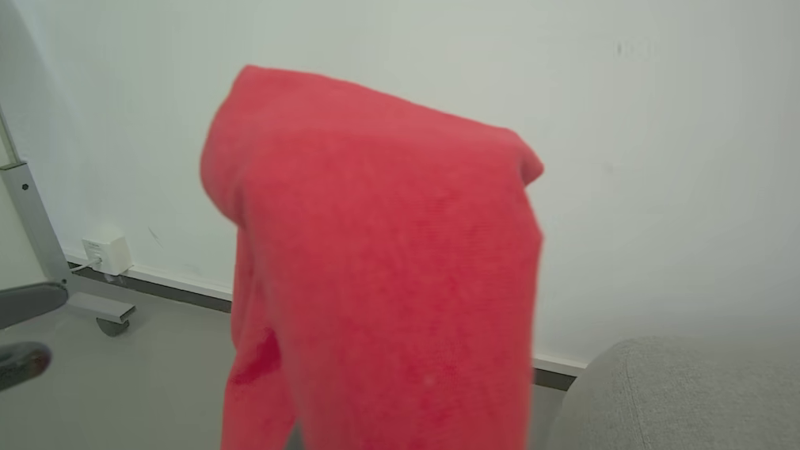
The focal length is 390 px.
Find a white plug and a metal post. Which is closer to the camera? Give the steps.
White plug: pixel (106, 250), depth ≈ 89.3 cm
Metal post: pixel (35, 226), depth ≈ 75.9 cm
Depths: 75.9 < 89.3
Closer: metal post
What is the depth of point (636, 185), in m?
0.545
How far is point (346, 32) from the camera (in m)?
0.574
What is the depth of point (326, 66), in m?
0.602
